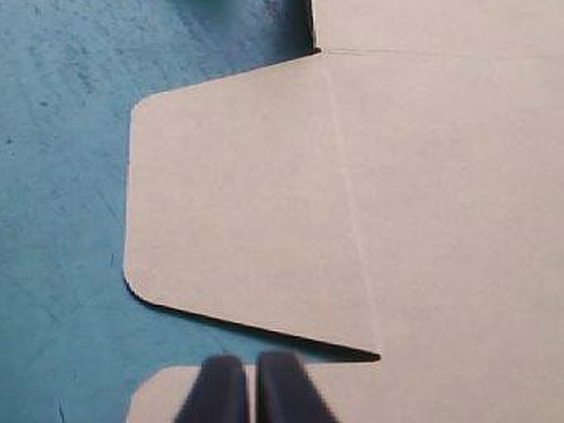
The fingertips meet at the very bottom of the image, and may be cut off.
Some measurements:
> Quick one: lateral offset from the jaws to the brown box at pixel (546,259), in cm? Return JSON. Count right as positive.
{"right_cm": 12.9}
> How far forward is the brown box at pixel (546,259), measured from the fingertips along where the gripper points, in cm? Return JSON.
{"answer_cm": 21.5}
